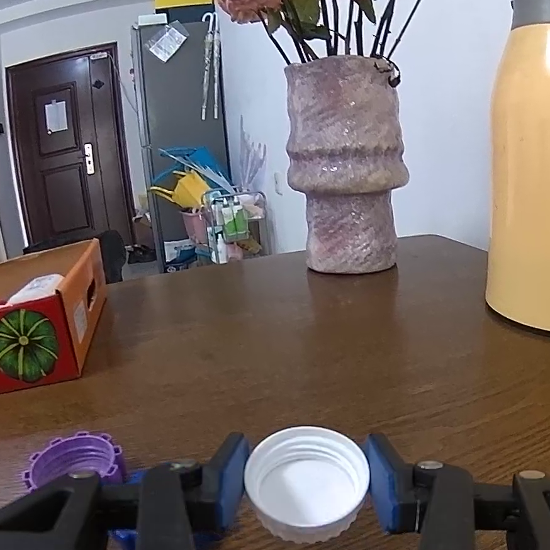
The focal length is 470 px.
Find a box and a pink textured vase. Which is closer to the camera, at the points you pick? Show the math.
Box: at (31, 343), depth ≈ 30.7 cm
Pink textured vase: at (345, 141), depth ≈ 44.6 cm
Compare the depths: 30.7 < 44.6
Closer to the camera: box
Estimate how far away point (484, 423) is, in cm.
24.7
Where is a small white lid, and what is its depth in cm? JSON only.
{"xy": [318, 479], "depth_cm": 12.3}
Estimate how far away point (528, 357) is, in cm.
31.1
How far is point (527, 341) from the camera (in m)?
0.335
